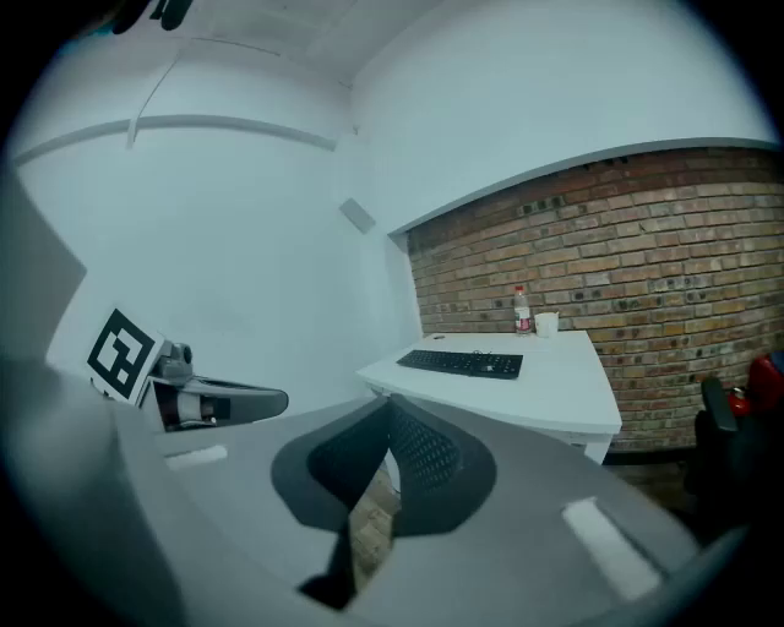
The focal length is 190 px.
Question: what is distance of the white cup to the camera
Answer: 24.6in

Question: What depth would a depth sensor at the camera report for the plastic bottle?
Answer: 27.4in

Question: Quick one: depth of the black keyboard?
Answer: 21.4in

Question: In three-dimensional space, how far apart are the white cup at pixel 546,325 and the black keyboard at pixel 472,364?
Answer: 15.8in

